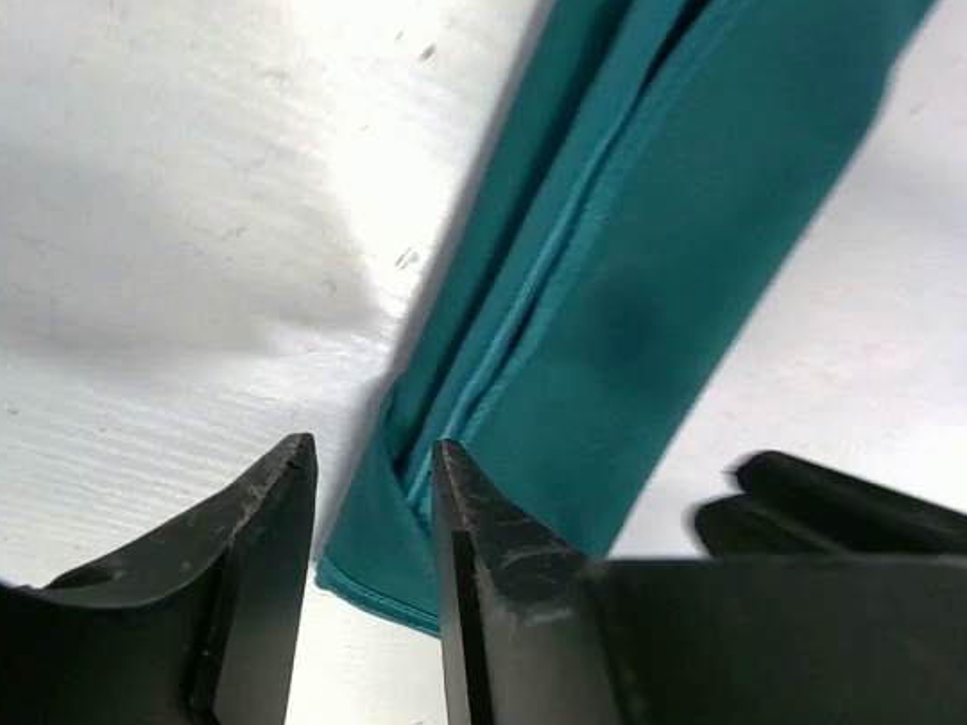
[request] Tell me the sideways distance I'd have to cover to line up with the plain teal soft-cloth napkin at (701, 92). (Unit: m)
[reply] 0.072 metres right
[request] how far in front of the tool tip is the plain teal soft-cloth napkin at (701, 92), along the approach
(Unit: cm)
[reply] About 6.4 centimetres
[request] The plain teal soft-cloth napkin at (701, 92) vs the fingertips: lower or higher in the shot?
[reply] Higher
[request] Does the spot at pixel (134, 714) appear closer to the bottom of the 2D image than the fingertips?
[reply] Yes
